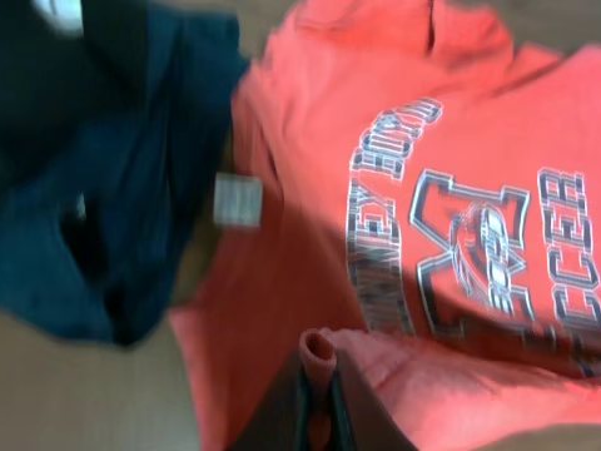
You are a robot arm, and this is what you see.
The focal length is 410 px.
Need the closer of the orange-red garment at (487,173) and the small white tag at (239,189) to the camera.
small white tag
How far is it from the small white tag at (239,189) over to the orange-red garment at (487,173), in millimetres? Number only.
224
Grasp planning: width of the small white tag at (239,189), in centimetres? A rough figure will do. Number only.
4
